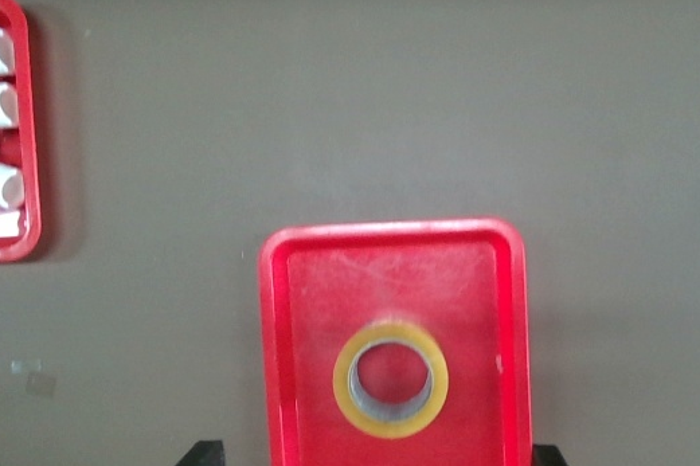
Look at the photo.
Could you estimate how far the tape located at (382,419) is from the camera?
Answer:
Its depth is about 51.1 centimetres.
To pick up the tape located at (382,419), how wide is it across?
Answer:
Around 11.1 centimetres, I'd say.
